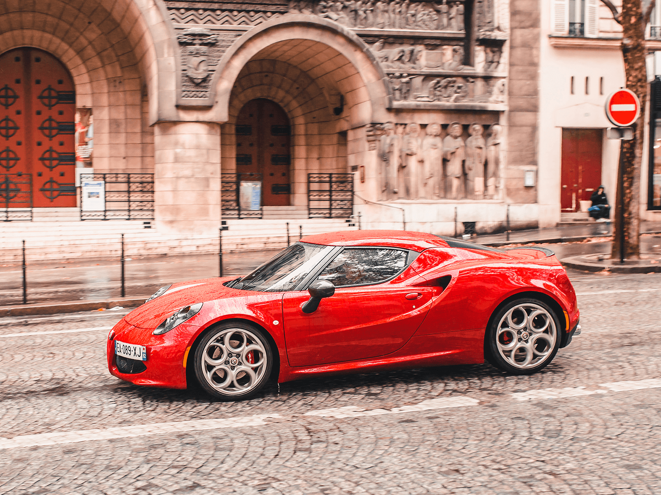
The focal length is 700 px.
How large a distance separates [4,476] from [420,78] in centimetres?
1917

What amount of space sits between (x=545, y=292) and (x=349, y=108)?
17616 mm

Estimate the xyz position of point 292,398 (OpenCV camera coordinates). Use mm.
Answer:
(-294, 1172, 5446)

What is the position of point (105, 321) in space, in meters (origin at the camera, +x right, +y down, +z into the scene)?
(-3.07, 1.01, 9.62)

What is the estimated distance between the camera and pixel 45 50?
23.1 meters

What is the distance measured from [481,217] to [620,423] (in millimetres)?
17595

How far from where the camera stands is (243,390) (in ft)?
17.6

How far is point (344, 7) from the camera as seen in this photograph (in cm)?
2082

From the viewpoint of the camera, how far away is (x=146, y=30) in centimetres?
1969

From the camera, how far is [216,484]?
3810mm

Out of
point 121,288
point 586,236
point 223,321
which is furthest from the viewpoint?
point 586,236

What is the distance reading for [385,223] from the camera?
21212 millimetres

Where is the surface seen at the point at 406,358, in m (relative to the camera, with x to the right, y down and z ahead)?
(0.61, 0.89, 5.64)

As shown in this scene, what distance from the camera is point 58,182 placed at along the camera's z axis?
23466 millimetres

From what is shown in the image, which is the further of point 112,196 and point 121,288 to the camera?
point 112,196

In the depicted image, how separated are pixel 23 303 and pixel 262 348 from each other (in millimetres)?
7084

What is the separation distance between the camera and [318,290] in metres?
5.33

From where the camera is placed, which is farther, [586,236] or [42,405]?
[586,236]

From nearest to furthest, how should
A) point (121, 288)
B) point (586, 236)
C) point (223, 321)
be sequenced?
point (223, 321)
point (121, 288)
point (586, 236)

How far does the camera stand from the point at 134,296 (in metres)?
11.4

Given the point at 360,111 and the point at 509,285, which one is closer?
the point at 509,285

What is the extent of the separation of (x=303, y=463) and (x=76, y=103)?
21.7 meters

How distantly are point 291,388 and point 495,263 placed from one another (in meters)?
2.02
